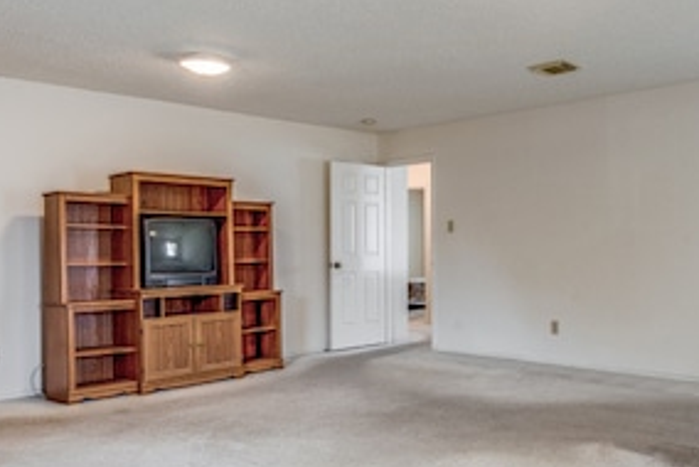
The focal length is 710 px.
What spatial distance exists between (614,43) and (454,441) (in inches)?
105

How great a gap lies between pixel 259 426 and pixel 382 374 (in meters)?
1.79

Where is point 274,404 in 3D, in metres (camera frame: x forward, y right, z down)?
(5.05, -0.47, 1.19)

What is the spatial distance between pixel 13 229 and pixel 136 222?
0.89m

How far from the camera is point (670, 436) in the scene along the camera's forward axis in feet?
12.3

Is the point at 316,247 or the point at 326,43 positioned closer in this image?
the point at 326,43

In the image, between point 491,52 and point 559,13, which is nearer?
point 559,13

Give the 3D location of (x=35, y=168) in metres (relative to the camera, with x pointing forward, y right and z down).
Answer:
(5.96, -2.33, -0.50)

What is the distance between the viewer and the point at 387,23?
162 inches

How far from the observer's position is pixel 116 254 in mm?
6149

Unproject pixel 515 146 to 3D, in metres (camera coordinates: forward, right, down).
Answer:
(6.60, 1.62, -0.84)

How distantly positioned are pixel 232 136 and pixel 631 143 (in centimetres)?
370

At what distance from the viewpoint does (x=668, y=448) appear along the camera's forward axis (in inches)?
139

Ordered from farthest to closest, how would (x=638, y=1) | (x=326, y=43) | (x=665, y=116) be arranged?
(x=665, y=116) > (x=326, y=43) > (x=638, y=1)

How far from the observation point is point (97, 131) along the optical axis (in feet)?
20.5

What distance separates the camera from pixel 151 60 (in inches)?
203

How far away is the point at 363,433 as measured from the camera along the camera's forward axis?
13.6 ft

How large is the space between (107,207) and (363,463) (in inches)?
139

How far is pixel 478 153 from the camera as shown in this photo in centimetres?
695

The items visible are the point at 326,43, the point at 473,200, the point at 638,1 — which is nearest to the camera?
the point at 638,1

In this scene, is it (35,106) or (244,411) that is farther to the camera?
(35,106)

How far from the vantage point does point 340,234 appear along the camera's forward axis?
757cm

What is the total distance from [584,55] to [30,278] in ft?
14.7
